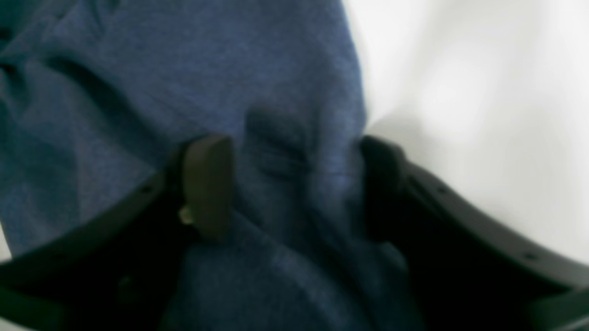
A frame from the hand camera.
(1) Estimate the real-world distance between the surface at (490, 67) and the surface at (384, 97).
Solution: It comes to 4 cm.
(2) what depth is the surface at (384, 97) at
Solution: It's roughly 11 cm from the lens.
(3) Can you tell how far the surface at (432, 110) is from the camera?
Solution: 11 cm, roughly.
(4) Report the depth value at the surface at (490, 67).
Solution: The depth is 10 cm.
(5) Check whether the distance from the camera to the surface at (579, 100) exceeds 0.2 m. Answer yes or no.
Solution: no
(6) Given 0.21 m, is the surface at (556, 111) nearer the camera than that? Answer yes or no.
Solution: yes
